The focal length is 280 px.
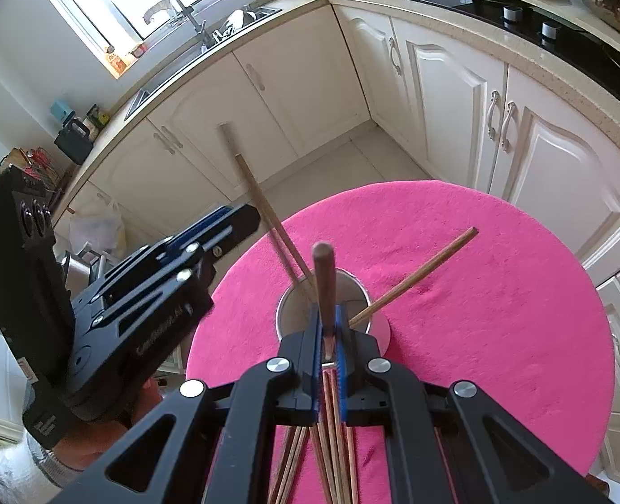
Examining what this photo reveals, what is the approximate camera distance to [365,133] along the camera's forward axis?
4.476 ft

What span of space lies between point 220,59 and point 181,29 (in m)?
0.602

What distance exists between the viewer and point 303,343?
0.316ft

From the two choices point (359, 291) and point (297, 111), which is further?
point (297, 111)

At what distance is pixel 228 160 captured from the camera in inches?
47.23

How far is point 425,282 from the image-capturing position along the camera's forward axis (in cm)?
28.8

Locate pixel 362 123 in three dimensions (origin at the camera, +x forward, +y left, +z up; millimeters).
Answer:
(1306, -266, 663)

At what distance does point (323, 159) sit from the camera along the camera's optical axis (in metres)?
1.398

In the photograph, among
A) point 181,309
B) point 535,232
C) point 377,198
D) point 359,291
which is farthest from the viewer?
point 377,198

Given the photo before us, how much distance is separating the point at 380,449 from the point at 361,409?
9.35 inches

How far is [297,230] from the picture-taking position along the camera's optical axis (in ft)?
1.269

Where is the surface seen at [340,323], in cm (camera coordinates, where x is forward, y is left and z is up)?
(10.9, -1.2, -2.9)

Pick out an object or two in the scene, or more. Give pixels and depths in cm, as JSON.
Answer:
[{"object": "pink bench", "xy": [484, 325], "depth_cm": 24.3}]

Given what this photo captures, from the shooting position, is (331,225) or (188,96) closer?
(331,225)

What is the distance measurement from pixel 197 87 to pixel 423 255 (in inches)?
40.12

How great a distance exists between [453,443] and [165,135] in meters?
1.231

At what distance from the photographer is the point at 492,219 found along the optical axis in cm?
28.2

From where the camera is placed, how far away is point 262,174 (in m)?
1.350
